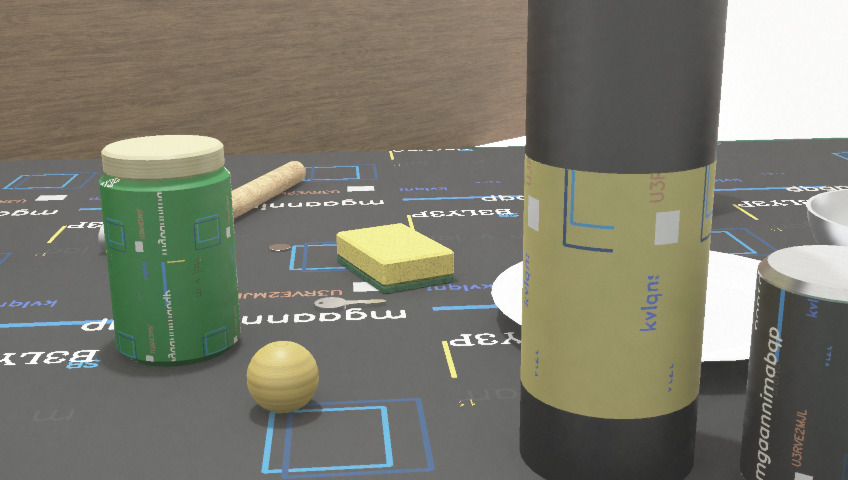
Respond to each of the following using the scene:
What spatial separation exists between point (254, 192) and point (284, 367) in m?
0.464

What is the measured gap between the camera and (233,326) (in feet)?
2.084

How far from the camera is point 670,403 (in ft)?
1.510

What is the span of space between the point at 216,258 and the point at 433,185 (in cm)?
49.8

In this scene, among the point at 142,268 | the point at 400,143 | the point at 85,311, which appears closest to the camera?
the point at 142,268

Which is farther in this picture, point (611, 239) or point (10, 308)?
point (10, 308)

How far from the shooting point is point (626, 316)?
442mm

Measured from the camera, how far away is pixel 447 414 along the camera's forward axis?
0.551m

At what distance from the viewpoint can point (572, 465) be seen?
47.0cm

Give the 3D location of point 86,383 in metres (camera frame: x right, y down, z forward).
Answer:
(-0.202, 0.086, 0.595)

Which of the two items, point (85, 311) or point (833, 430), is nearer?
point (833, 430)

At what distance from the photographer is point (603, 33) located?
410 millimetres

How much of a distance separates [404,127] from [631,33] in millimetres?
4450

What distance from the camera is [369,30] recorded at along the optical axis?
14.934ft

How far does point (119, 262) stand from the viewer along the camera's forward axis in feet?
1.972

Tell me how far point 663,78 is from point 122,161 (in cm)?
32.5

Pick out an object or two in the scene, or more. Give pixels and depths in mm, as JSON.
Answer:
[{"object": "ball", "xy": [282, 377], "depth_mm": 534}, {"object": "jar", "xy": [170, 249], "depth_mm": 592}]

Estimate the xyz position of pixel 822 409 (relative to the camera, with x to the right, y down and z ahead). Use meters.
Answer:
(0.172, 0.073, 0.428)
